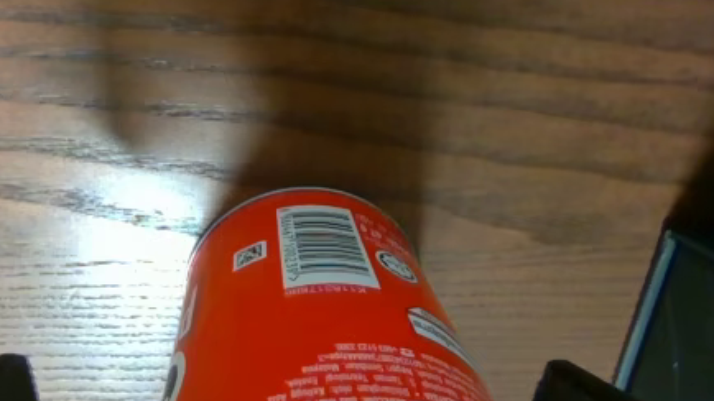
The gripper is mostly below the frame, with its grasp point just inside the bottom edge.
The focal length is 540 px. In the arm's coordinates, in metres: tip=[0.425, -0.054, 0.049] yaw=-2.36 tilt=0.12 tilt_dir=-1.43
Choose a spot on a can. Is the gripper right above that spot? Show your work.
Can: at (326, 395)
Where the gripper would land: (263, 247)
Gap right in the image: about 0.007 m
Gap up in the image: about 0.009 m, ignoring height (the point only appears below the landing spot because of the viewpoint)
Image right, in the arm's axes = (cos(yaw), sin(yaw)) = (cos(-2.36), sin(-2.36)) = (-0.710, -0.704)
Image up, in the arm's axes = (-sin(yaw), cos(yaw)) = (0.704, -0.710)
Move = gap right * image right + gap up * image up = 0.007 * (-0.710, -0.704) + 0.009 * (0.704, -0.710) = (0.001, -0.011) m
Target = tip + move = (0.425, -0.054) + (0.001, -0.011) = (0.426, -0.065) m
Length of the move = sqrt(0.001^2 + (-0.011)^2) = 0.011 m
Lined up (within 0.02 m)? 0.011 < 0.02, so yes
